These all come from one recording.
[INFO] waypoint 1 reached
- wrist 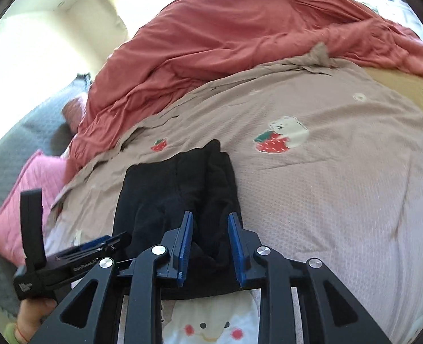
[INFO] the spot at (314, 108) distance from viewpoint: 0.271 m
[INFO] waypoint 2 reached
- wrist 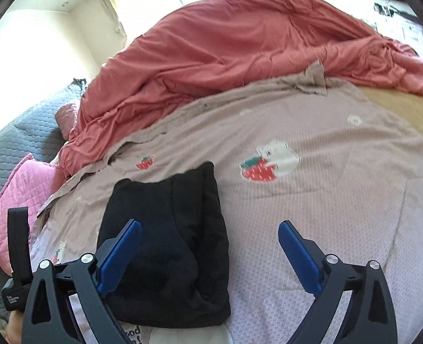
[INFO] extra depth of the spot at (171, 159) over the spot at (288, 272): 0.235 m
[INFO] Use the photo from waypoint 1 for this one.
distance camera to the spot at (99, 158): 0.554 m
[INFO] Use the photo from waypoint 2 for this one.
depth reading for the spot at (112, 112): 0.532 m
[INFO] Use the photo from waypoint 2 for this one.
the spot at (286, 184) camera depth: 0.223 m
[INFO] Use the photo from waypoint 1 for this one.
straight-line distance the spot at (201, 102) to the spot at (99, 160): 0.426 m
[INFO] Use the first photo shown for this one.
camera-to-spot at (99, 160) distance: 0.552 m
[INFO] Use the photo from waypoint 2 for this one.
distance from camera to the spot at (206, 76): 0.476 m
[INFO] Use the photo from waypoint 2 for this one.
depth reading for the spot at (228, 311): 0.128 m
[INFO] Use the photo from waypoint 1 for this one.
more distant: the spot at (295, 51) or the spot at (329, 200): the spot at (295, 51)
